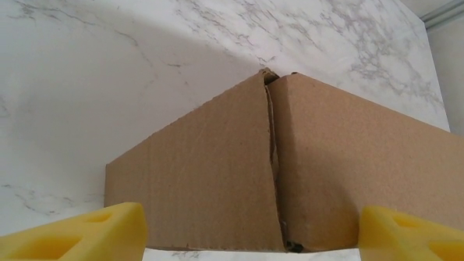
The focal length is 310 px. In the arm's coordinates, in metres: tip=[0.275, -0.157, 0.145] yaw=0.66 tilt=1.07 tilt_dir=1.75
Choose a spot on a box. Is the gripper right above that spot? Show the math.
Box: at (327, 159)
Spot straight below the gripper: (251, 220)
Offset right in the image: about 0.013 m
Offset up in the image: about 0.018 m
Image right, in the arm's axes = (cos(yaw), sin(yaw)) = (cos(0.66), sin(0.66)) = (0.790, 0.613)
Image up, in the arm's axes = (-sin(yaw), cos(yaw)) = (-0.613, 0.790)
Move = offset right * image right + offset up * image up = 0.013 * (0.790, 0.613) + 0.018 * (-0.613, 0.790) = (-0.001, 0.022) m
Target = tip + move = (0.275, -0.157) + (-0.001, 0.022) = (0.274, -0.135) m
Length of the move = sqrt((-0.001)^2 + 0.022^2) = 0.022 m
Lined up (within 0.02 m)? 0.022 >= 0.02, so no
